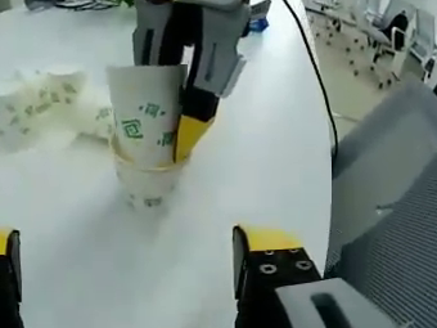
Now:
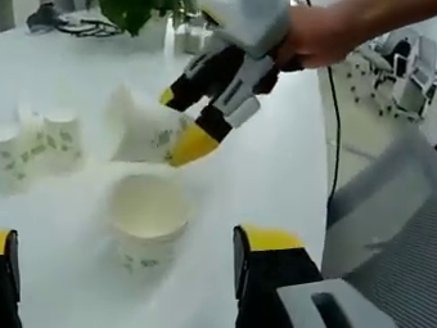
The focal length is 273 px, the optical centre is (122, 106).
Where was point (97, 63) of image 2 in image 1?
[95, 32]
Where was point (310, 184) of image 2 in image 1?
[312, 134]
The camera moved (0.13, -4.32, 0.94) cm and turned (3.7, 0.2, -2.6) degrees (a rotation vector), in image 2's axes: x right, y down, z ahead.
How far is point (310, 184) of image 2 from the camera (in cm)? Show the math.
In image 1: (312, 134)
Lens distortion: too large to triangulate
Estimated depth ≈ 34.7 cm
